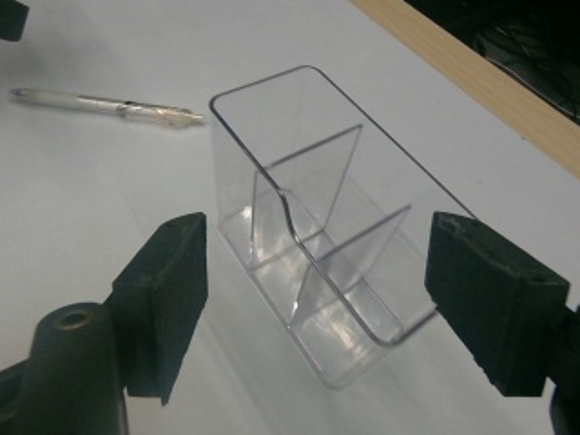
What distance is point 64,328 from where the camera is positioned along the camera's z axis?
61 millimetres

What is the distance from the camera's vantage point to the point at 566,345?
6.6 centimetres

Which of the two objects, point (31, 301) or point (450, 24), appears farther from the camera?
point (450, 24)

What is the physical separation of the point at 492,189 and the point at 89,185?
0.958 feet

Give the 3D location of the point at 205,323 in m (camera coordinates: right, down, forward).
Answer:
(-0.048, 0.060, 0.221)

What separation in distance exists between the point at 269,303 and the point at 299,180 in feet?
0.246

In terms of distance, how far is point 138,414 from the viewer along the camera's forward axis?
0.630 feet

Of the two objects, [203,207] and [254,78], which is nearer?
[203,207]

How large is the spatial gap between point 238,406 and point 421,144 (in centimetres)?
23.9

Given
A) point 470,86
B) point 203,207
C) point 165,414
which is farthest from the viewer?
point 470,86

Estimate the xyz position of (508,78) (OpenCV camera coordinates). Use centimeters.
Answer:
(23.2, -14.7, 42.1)

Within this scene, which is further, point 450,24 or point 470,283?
point 450,24

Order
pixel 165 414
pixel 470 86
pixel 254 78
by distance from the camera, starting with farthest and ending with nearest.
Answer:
1. pixel 470 86
2. pixel 254 78
3. pixel 165 414

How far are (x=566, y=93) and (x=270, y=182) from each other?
1727 mm

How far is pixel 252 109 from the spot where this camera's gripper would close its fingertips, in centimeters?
10.7

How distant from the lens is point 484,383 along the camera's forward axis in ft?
0.724

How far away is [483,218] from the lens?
28.5 cm

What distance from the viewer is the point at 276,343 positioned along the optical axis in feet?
0.721

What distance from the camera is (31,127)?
28.8cm

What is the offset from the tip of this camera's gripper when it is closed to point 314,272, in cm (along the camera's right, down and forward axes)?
(0.3, 1.6, 4.8)

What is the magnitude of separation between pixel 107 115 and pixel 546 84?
1.673 meters

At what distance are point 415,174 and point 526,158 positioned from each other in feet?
0.659

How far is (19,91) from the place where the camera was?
11.62 inches

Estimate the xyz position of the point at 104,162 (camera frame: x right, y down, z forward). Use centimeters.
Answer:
(-13.2, -3.9, 27.7)

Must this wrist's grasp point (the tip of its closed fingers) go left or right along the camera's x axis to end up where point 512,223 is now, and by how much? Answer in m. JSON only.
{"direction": "right", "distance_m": 0.153}

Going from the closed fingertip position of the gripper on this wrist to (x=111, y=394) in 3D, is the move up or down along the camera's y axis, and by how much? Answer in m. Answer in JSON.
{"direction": "down", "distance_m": 0.017}

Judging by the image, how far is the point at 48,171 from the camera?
0.878 feet
